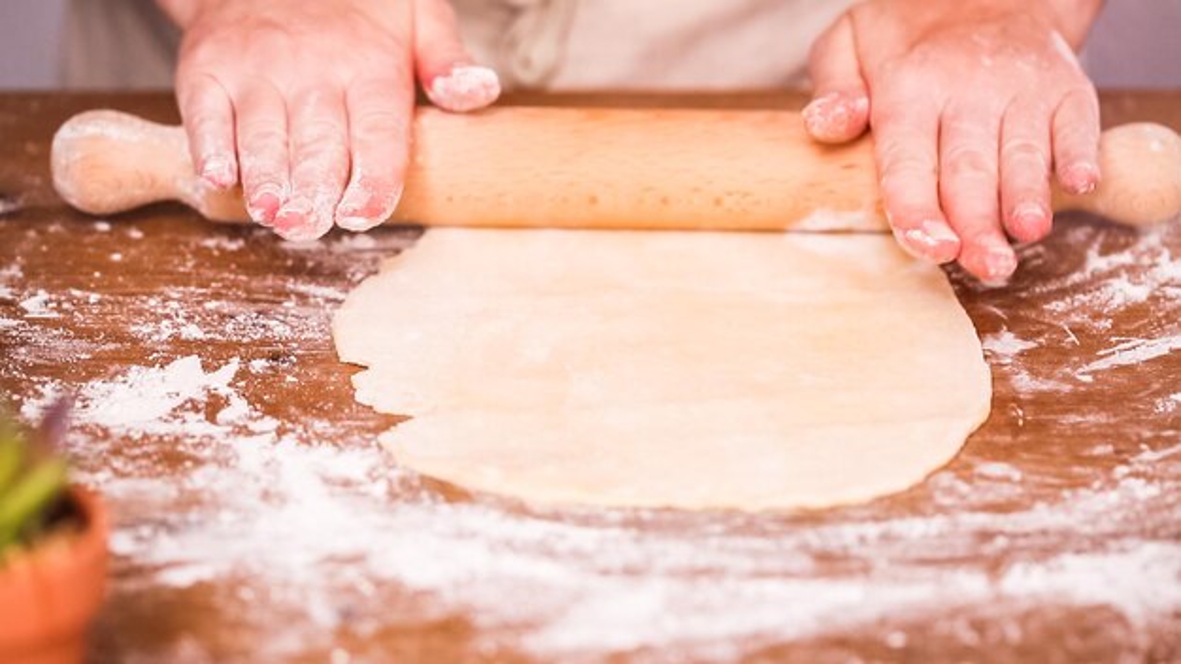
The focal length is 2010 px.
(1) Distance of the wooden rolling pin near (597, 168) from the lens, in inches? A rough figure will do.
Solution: 30 in
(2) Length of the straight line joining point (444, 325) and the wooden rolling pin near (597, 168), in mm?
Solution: 98 mm
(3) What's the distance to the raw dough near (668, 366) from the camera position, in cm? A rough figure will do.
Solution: 69 cm
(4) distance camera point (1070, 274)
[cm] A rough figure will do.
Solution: 77 cm
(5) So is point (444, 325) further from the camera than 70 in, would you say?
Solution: No
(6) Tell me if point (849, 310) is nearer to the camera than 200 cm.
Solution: Yes
